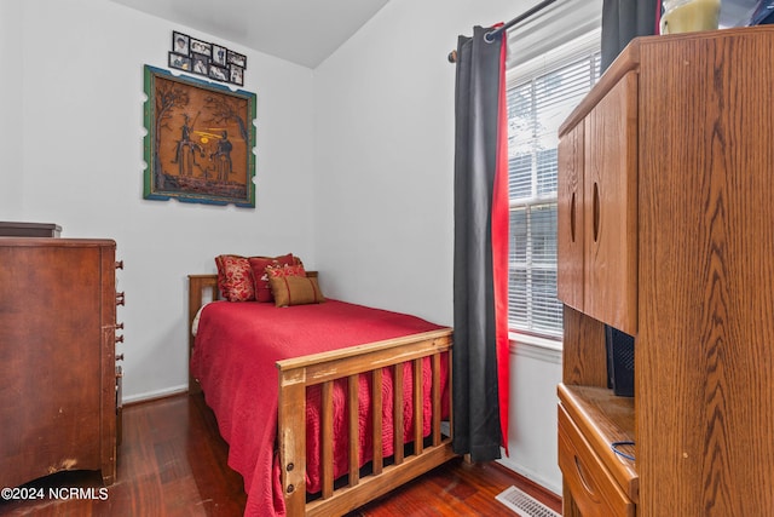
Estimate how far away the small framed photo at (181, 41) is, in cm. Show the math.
Edges: (181, 33), (181, 54)
Physical span ≈ 16.4 cm
Apparent span = 54 - 33 = 21 px
Focal length ≈ 360 px
Depth = focal length × physical span / apparent span = 360 × 16.4 / 21 = 281.1 cm
